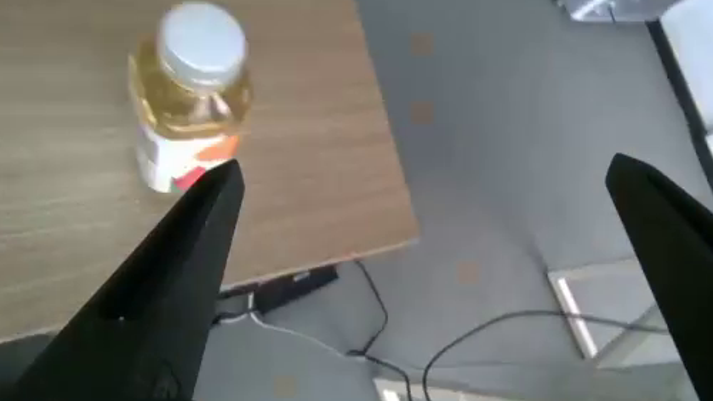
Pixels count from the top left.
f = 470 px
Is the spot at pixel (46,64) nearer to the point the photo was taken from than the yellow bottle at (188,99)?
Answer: nope
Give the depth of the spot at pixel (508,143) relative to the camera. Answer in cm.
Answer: approximately 158.2 centimetres
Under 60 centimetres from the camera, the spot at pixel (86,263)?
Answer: yep
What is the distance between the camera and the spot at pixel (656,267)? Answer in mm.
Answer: approximately 96 millimetres
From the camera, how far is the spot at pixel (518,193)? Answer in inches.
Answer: approximately 61.0 inches
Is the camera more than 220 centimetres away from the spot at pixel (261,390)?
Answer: nope
